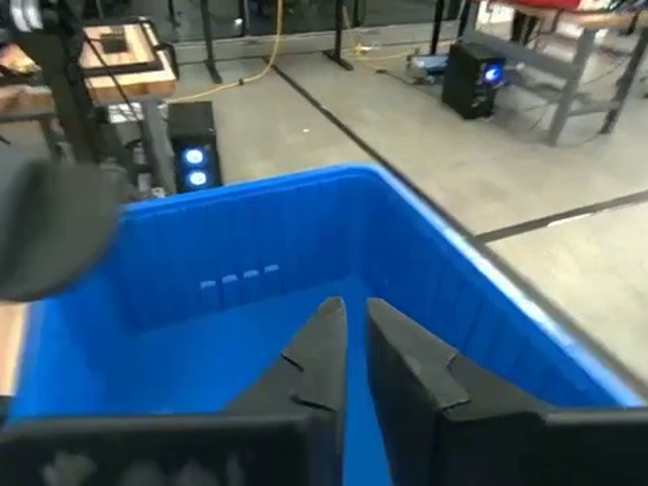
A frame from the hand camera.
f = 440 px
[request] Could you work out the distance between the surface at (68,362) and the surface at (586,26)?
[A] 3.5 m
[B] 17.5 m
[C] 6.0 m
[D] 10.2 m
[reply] [A]
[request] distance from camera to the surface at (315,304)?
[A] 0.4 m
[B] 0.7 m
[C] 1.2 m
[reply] [B]
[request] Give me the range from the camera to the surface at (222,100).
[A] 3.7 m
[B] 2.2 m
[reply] [A]
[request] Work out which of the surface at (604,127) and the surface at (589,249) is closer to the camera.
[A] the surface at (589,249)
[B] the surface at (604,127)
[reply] [A]
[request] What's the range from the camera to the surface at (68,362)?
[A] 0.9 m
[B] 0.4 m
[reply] [B]
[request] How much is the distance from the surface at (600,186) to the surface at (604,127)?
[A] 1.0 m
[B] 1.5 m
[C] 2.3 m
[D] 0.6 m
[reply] [A]
